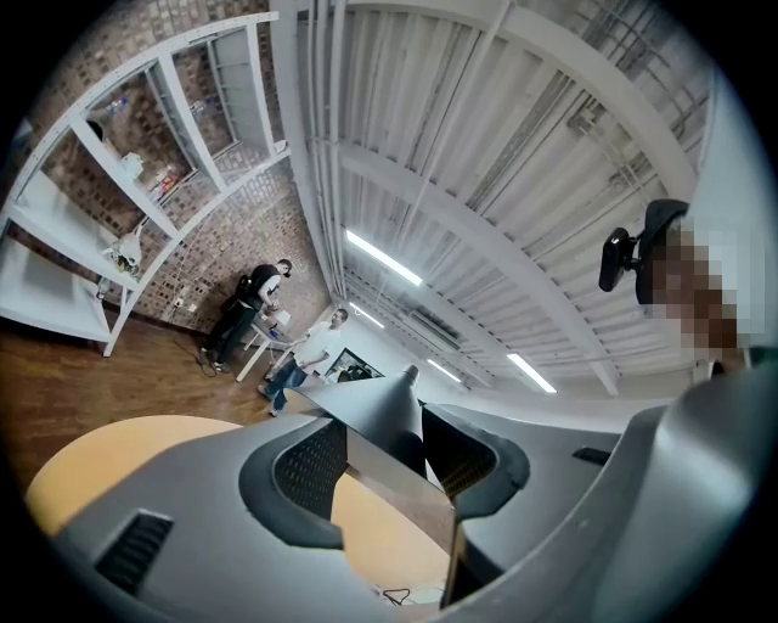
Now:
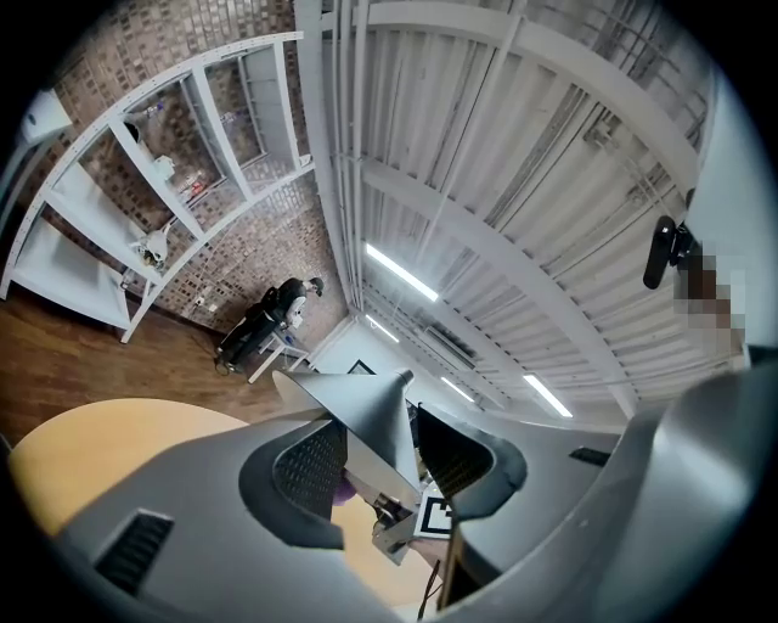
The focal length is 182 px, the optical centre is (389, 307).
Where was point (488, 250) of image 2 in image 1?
[469, 233]
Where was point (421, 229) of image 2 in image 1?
[402, 214]
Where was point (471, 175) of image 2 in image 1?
[452, 159]
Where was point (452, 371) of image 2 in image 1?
[438, 353]
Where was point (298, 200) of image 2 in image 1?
[273, 188]
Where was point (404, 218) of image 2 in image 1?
[384, 203]
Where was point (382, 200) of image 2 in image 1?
[361, 184]
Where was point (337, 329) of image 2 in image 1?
[321, 318]
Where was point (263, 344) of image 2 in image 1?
[246, 340]
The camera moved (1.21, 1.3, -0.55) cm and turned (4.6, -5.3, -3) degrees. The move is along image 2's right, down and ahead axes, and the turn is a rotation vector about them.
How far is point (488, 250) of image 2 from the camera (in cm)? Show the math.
Match in image 1: (469, 233)
Lens distortion: too large to triangulate
Depth ≈ 160.6 cm
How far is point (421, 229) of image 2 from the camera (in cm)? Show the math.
Match in image 1: (402, 214)
Lens distortion: small
Without the rotation = (402, 214) rotated by (-4.6, 5.3, 3) degrees = (423, 232)
Shift in y = 232 - 229 = 3 px, too small to triangulate
Depth ≈ 233.2 cm
